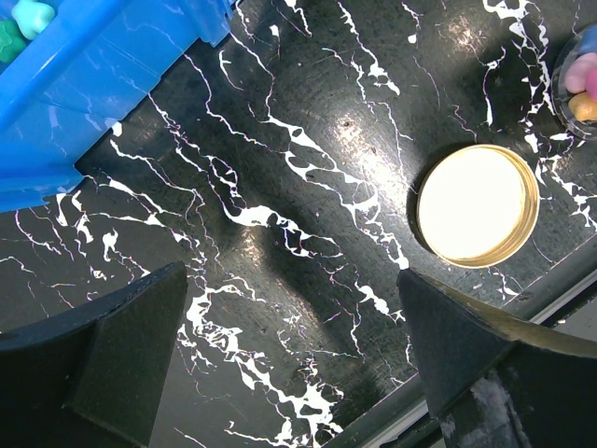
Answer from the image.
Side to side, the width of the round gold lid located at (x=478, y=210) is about 8.5 cm.
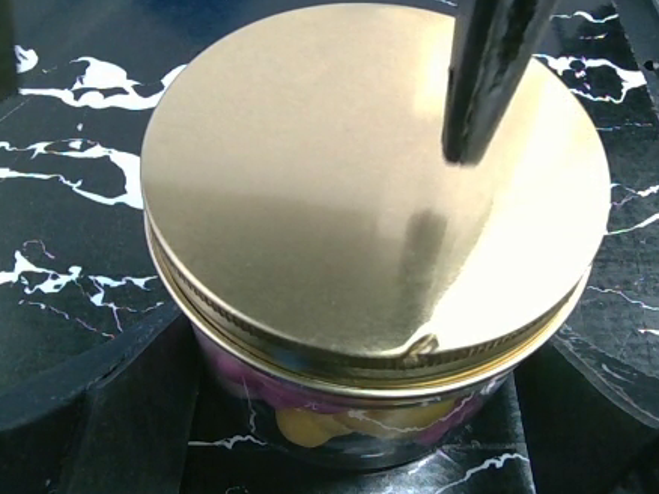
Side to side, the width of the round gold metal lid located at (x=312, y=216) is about 7.8 cm.
